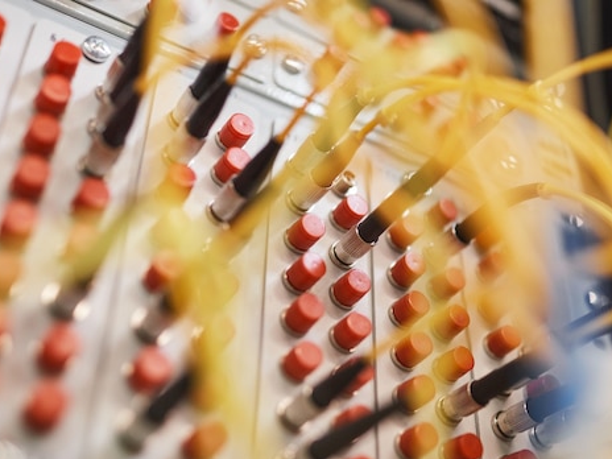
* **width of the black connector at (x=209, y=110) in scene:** 0.7 cm
